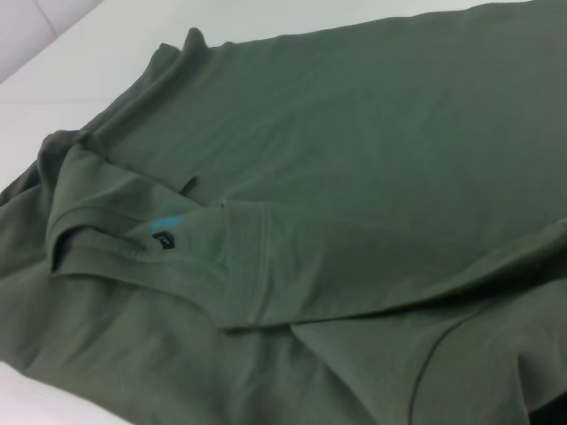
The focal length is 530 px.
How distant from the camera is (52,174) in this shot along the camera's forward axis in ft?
1.67

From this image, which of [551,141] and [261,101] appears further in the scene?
[261,101]

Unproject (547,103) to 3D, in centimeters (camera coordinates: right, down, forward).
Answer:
(17.1, -7.4, 35.8)

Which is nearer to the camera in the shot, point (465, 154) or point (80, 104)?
point (465, 154)

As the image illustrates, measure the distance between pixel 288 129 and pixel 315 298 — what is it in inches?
7.23

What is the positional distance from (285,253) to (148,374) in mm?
106

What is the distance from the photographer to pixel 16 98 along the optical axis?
76.5 centimetres

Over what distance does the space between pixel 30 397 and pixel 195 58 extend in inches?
16.48

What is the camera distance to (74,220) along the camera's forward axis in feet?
1.44

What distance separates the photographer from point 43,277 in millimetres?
409

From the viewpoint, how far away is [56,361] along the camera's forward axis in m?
0.34

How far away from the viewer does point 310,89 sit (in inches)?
18.88

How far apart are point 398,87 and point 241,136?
0.450ft

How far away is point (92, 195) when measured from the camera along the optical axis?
0.46 m

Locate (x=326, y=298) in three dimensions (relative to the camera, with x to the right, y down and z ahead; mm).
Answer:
(21, 48, 305)

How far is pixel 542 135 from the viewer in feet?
1.11

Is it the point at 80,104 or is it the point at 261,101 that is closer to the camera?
the point at 261,101
